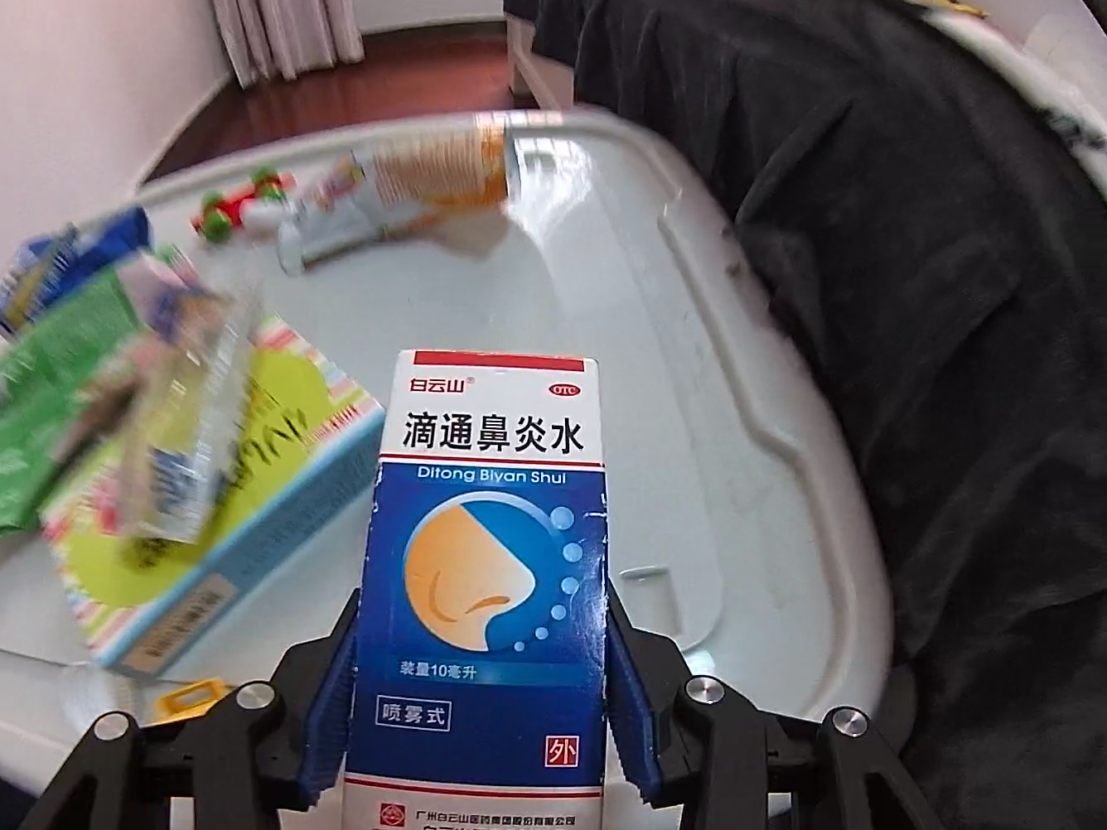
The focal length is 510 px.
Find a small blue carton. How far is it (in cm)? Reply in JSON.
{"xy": [479, 711], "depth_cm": 8.8}
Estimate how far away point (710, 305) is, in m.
0.226
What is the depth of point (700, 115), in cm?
25.9
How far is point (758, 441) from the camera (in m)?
0.196
